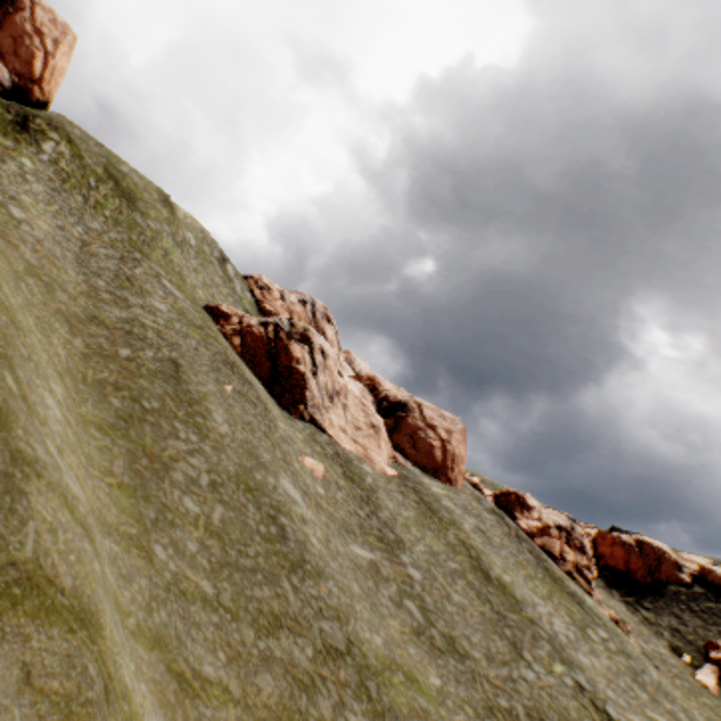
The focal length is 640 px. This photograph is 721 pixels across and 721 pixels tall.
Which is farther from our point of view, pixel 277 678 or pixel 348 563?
pixel 348 563

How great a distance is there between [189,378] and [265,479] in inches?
289

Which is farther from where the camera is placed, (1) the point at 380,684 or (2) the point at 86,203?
(2) the point at 86,203

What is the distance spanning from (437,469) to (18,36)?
4912 cm

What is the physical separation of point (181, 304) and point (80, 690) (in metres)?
33.9

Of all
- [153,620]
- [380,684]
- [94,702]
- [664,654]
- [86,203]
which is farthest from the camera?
[664,654]

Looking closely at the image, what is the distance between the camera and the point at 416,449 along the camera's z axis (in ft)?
173

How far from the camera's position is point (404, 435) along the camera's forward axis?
53.3 meters

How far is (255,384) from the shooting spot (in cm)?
4157

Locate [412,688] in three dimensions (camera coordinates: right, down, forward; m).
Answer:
(1.81, 12.35, 25.61)

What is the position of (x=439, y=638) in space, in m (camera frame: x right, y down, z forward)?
(3.48, 12.67, 30.93)

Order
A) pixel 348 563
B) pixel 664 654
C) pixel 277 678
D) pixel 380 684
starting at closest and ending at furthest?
pixel 277 678, pixel 380 684, pixel 348 563, pixel 664 654

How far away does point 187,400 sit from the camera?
31.1 meters

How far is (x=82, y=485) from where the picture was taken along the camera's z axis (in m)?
18.9

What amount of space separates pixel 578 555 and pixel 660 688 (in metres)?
16.8

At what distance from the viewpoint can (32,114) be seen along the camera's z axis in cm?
4744

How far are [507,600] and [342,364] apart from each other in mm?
42558

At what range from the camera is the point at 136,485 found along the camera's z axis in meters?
23.0

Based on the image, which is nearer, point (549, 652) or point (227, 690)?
point (227, 690)

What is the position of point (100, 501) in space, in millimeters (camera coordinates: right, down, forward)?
(-8280, 4396, 19854)

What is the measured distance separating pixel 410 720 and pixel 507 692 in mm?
8575

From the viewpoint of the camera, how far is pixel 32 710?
11.2m

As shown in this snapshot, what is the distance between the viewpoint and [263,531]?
26.6 metres
